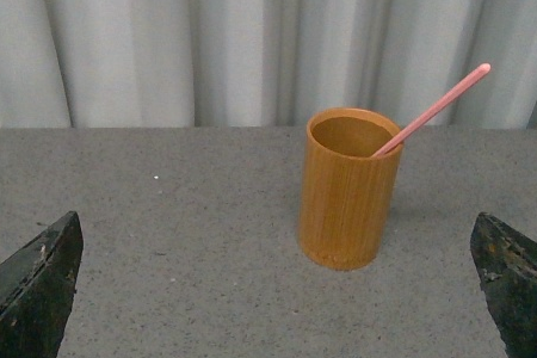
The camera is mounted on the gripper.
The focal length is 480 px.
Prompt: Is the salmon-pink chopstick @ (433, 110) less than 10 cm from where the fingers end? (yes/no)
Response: no

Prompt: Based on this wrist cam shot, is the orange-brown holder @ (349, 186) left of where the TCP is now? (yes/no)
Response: no

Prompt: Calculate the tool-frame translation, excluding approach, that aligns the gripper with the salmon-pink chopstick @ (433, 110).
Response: 14.5 cm right, 10.3 cm down

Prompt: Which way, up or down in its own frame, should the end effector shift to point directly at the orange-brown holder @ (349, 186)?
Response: down

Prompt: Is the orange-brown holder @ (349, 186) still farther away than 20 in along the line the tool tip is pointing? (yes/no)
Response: no

